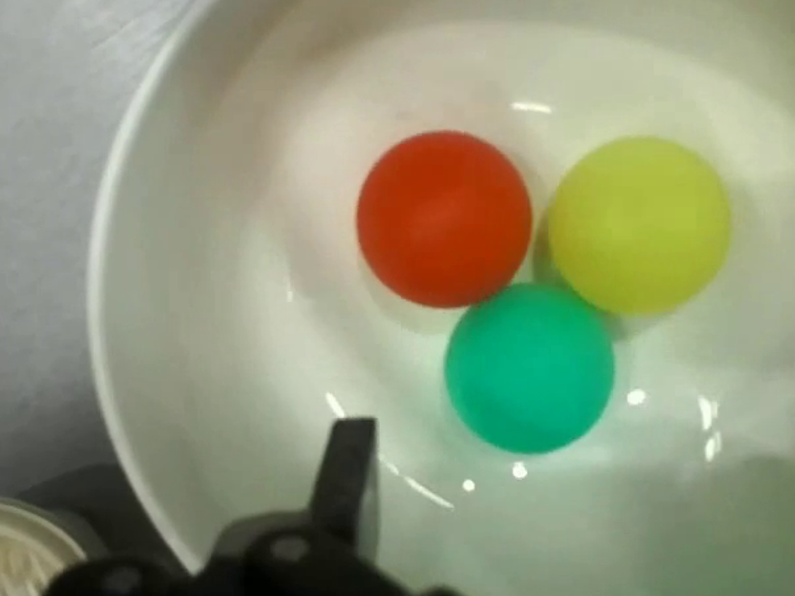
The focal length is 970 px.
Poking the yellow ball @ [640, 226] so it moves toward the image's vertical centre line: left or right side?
right
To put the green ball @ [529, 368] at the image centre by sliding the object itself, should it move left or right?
left
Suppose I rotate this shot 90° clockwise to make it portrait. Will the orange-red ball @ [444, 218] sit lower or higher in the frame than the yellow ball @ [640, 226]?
higher
